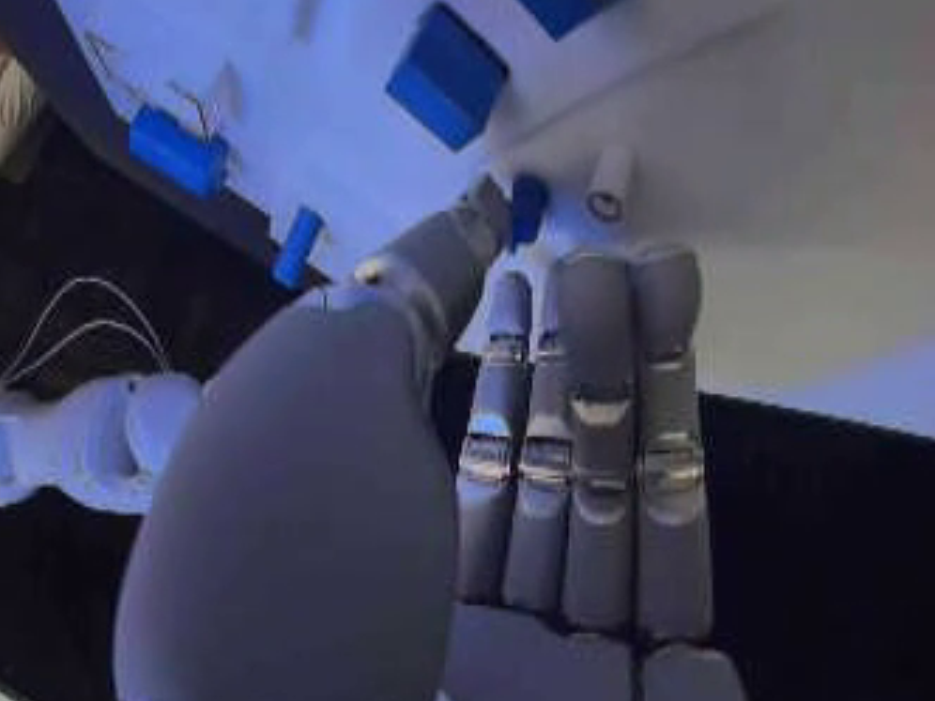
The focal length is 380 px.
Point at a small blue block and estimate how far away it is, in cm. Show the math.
Location: (449, 77)
Edge pixels: (409, 42), (489, 113)
Size in the image = sqrt((489 - 409)^2 + (113 - 42)^2) = 107 px
True size ≈ 2.1 cm
Distance from the camera = focal length * true size / size in the image = 380 * 2.1 / 107 = 7.5 cm
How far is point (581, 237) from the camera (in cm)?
12.5
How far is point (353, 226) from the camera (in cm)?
20.9
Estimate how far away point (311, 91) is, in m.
0.121
